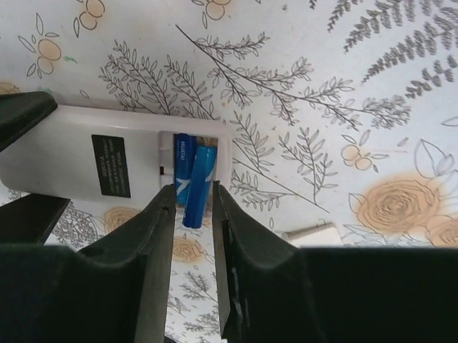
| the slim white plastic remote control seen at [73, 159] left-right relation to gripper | left |
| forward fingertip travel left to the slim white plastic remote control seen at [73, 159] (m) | 0.023 |
